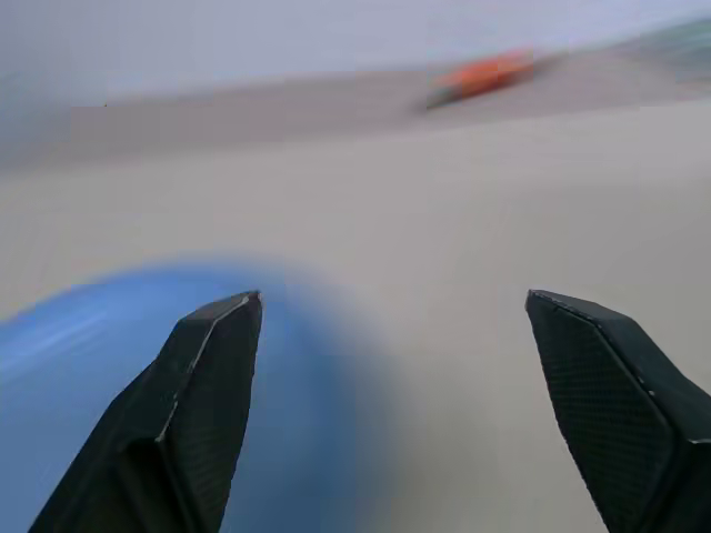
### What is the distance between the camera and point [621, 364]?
6.7 centimeters

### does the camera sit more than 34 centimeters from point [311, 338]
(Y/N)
N

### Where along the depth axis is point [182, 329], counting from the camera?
7.3 centimeters

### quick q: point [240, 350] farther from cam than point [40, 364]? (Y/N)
N

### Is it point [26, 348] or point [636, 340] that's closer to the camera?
Point [636, 340]

